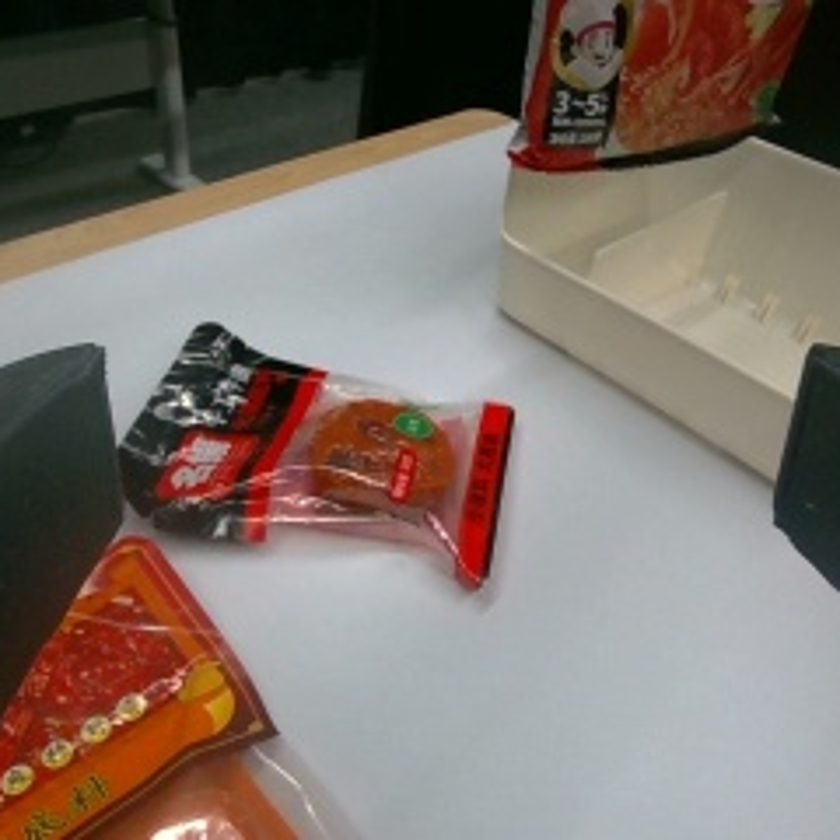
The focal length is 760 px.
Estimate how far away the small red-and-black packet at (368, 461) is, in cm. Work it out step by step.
True size ≈ 15.4 cm
Edge pixels: (136, 418), (501, 486)
Apparent size = √((501 - 136)² + (486 - 418)²) = 371 px
Depth = focal length · true size / apparent size = 760 · 15.4 / 371 = 31.5 cm
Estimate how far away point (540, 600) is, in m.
0.28
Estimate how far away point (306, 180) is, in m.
0.57
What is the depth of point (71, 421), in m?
0.08
